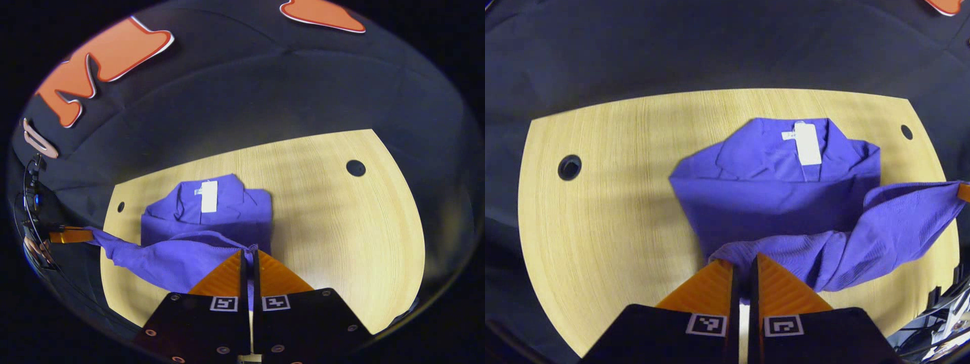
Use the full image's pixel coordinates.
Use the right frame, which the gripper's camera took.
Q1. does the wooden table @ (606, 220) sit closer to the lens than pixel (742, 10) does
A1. no

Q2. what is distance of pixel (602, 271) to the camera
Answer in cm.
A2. around 31.7cm

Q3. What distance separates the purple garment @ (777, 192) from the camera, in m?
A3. around 0.397m

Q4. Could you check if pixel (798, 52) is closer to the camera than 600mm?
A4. yes

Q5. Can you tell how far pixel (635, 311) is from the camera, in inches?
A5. around 2.8in

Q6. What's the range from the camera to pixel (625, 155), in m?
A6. around 0.390m

